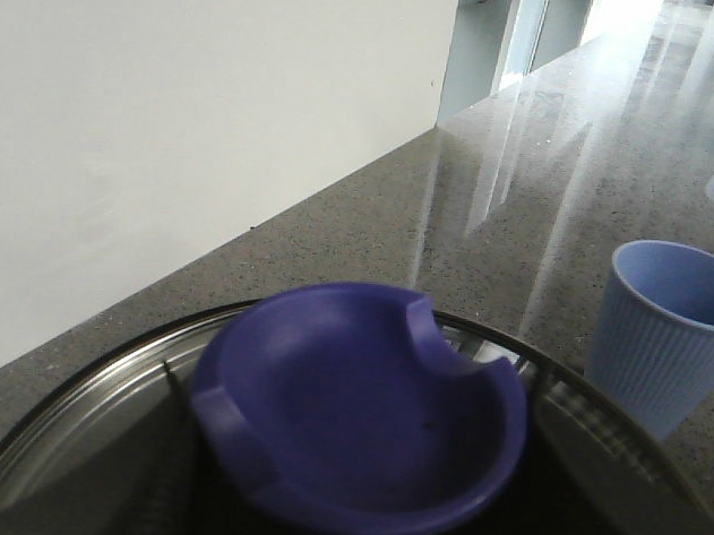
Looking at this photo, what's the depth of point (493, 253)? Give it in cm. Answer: About 52.3 centimetres.
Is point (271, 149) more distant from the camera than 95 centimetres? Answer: No.
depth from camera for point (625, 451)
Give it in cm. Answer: About 8.3 centimetres.
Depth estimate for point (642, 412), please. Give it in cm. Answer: About 34.6 centimetres.
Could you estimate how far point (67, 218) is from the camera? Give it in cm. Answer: About 33.7 centimetres.
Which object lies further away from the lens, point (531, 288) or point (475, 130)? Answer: Point (475, 130).
